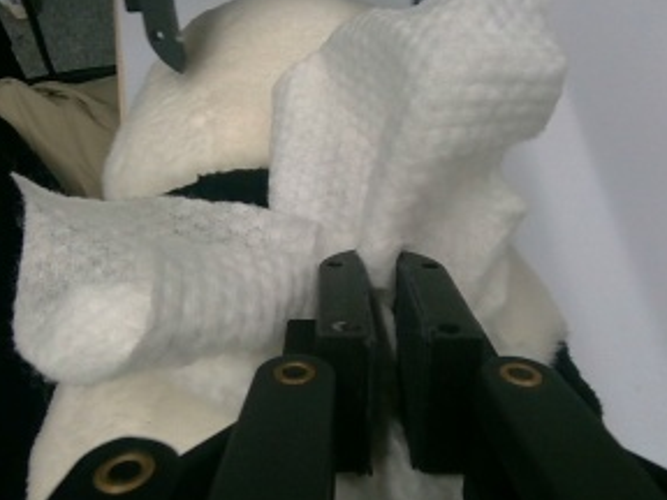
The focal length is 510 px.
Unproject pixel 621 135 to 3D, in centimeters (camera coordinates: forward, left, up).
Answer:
(26.2, -14.9, 5.9)

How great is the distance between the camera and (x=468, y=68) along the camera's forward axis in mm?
88

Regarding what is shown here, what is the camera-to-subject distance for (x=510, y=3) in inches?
3.60

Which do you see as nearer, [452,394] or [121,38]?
[452,394]

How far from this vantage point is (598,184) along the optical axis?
0.831 feet

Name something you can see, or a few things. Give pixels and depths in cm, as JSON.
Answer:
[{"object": "white wipe", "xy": [334, 209], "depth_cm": 11.0}]

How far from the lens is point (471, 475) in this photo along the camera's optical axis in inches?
2.86

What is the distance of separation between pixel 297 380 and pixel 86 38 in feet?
4.245

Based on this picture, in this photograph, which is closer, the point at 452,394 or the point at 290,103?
the point at 452,394

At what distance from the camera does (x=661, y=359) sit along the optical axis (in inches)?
8.84

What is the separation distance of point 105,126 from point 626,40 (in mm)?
349

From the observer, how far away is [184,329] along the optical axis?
8.8 centimetres

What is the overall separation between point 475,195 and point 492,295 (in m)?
0.024

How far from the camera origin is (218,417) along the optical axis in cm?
9.5

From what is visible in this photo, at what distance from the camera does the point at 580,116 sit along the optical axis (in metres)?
0.266

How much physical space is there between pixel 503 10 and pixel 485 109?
0.71 inches

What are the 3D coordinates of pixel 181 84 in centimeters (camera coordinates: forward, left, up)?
(16.8, 5.1, 5.5)

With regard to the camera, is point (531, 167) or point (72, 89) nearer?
point (531, 167)
